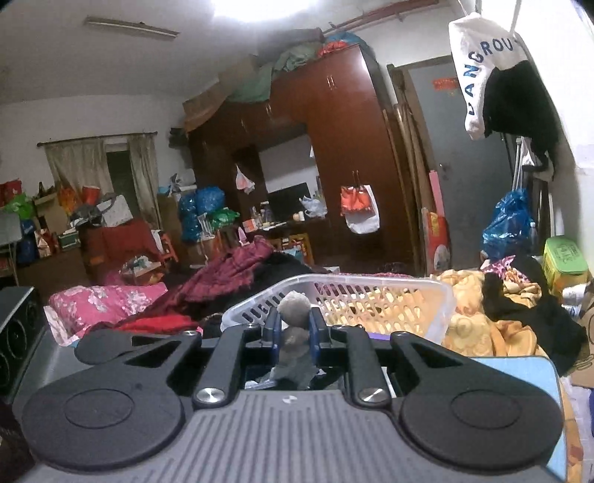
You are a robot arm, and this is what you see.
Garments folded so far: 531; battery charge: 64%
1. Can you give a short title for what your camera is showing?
Cluttered bedroom with a tall wardrobe
2. What distance is point (411, 166) from the camera at?
I'd say 2.41 m.
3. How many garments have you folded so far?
531 garments
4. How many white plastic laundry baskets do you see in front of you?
One
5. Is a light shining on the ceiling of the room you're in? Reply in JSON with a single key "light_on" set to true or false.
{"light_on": true}
